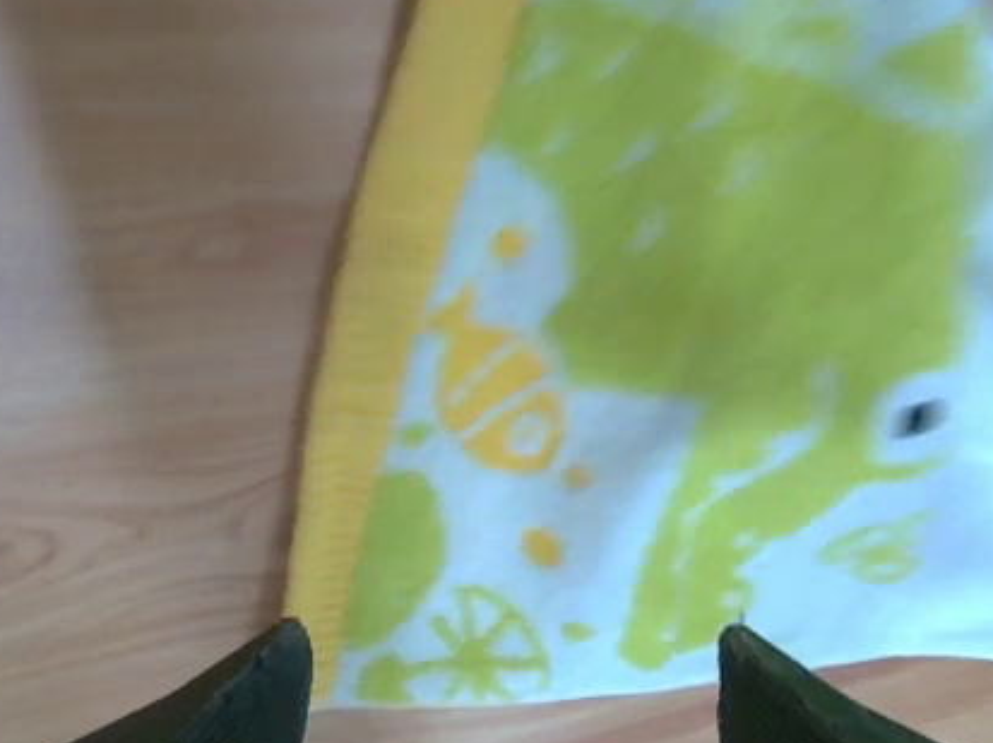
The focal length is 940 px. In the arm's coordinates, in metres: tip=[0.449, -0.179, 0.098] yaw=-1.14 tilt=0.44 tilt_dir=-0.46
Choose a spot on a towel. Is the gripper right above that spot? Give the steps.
Towel: pixel (756, 304)
Going straight down, the gripper lands at: (391, 414)
Gap right in the picture ≈ 0.092 m
Gap up in the picture ≈ 0.015 m
Picture right, in the arm's axes = (cos(yaw), sin(yaw)) = (cos(-1.14), sin(-1.14)) = (0.418, -0.909)
Picture up, in the arm's axes = (-sin(yaw), cos(yaw)) = (0.909, 0.418)
Move = gap right * picture right + gap up * picture up = 0.092 * (0.418, -0.909) + 0.015 * (0.909, 0.418) = (0.052, -0.077) m
Target = tip + move = (0.449, -0.179) + (0.052, -0.077) = (0.501, -0.256) m
Distance to move = sqrt(0.052^2 + (-0.077)^2) = 0.093 m
Lined up (within 0.02 m)? 0.093 >= 0.02, so no
